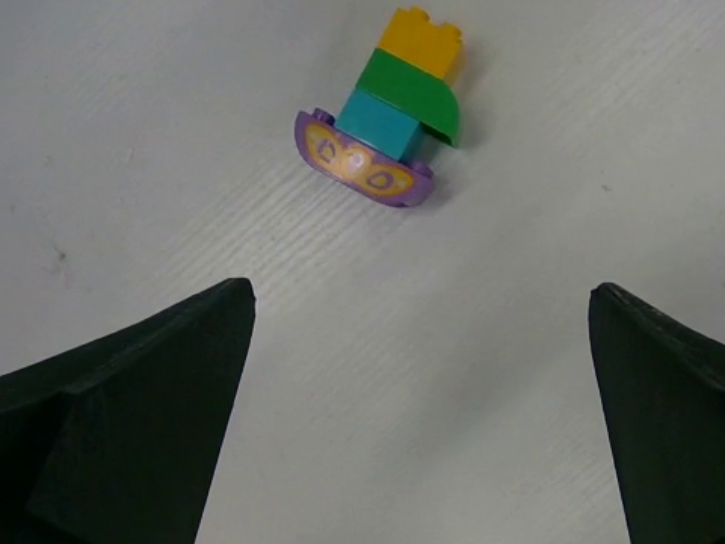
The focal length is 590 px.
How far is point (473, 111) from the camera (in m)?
0.27
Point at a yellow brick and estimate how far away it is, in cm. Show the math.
Pixel: (425, 44)
Opposite edges: (414, 66), (436, 24)
Span in the image = sqrt((436 - 414)**2 + (66 - 24)**2) = 47 px
Real span ~ 2.0 cm
Depth = focal length * real span / span in the image = 590 * 2.0 / 47 = 25.1 cm
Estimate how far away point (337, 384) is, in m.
0.28
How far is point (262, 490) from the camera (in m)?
0.28
